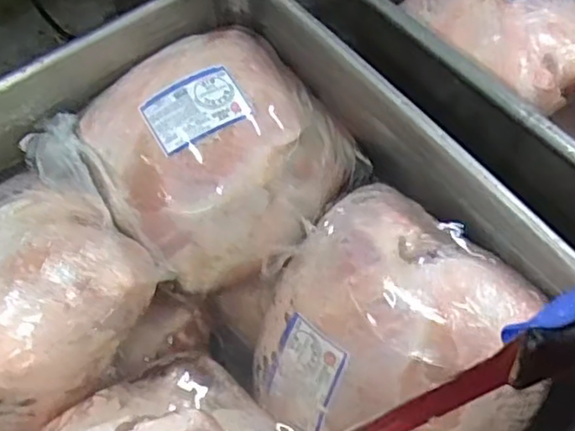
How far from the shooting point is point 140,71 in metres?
0.76

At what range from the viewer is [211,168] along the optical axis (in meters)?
0.69

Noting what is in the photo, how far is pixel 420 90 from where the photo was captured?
2.662 ft

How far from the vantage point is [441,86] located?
75.1 cm

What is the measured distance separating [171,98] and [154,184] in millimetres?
96

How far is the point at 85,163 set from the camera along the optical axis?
720 millimetres

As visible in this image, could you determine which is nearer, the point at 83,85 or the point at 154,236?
the point at 154,236

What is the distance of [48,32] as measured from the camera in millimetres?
1795

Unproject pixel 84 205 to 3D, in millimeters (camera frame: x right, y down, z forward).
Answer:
(-221, -11, 698)

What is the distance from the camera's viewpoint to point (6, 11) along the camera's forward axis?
5.952ft

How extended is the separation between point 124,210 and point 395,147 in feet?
1.02

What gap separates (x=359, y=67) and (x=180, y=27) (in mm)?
268

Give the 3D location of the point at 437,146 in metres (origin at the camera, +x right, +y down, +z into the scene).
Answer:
(0.157, -0.072, 0.661)

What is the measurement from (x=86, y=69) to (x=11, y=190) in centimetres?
17.0

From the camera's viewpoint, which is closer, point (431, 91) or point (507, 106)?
point (507, 106)

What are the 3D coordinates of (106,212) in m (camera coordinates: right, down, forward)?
(-0.198, -0.003, 0.702)

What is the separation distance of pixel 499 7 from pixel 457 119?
15.7 centimetres

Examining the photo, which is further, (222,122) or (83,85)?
(83,85)

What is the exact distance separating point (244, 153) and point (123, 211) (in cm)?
14.9

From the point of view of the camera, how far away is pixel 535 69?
73.5cm

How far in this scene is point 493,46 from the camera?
764 millimetres
